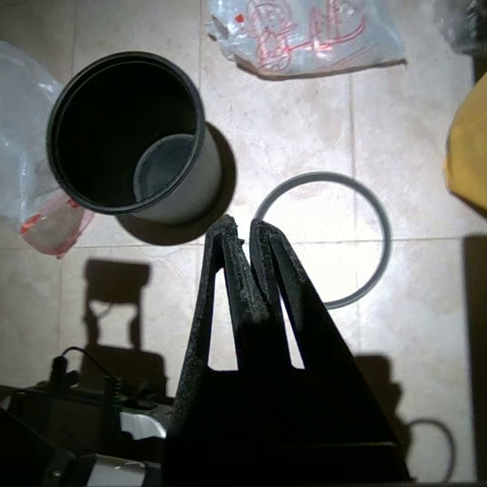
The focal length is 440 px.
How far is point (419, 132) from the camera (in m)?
0.80
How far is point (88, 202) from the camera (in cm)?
65.7
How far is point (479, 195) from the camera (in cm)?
71.1
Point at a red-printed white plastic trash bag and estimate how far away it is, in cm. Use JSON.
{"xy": [289, 38], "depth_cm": 80.3}
